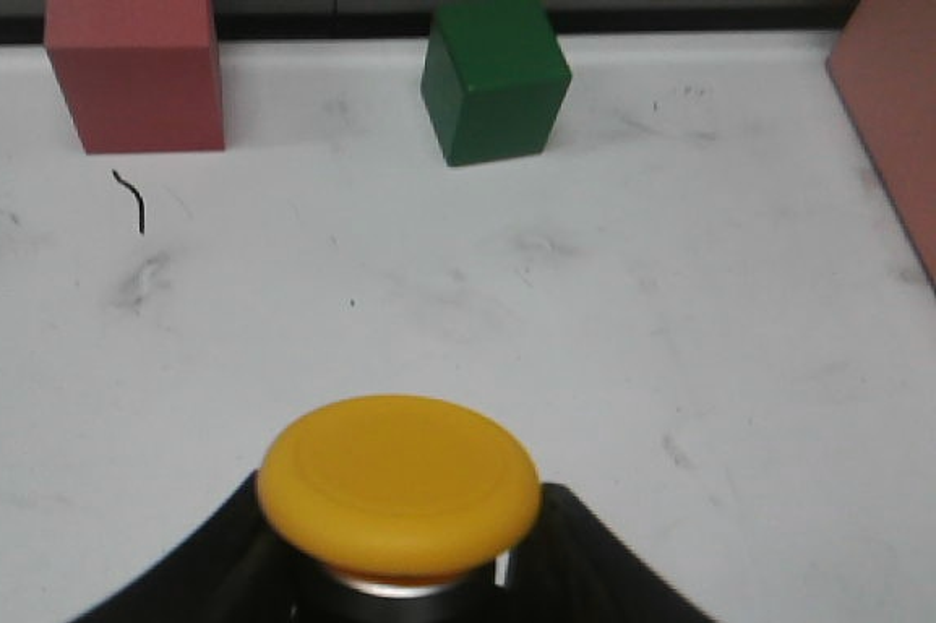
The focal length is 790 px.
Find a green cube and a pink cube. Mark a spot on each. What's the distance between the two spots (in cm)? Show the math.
Green cube: at (498, 77), depth ≈ 33.5 cm
Pink cube: at (133, 60), depth ≈ 30.6 cm
Gap across the image ≈ 14.2 cm
Depth gap = 33.5 - 30.6 = 2.9 cm
Total distance = √(gap across the image² + depth gap²) = √(14.2² + 2.9²) = 14.5 cm
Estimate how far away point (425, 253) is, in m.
0.352
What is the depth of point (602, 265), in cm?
36.1
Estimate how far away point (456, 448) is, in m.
0.111
